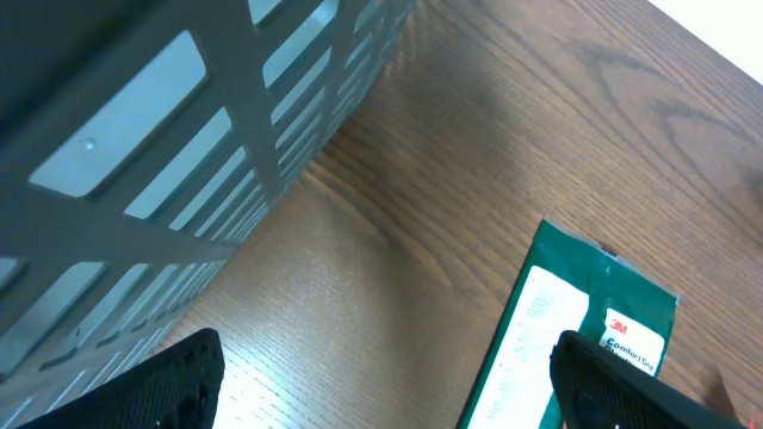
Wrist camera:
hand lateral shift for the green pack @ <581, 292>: right 0.156 m
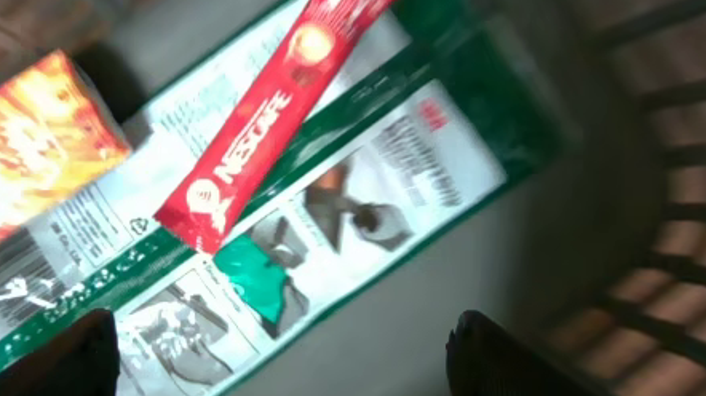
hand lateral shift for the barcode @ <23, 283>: left 0.118 m
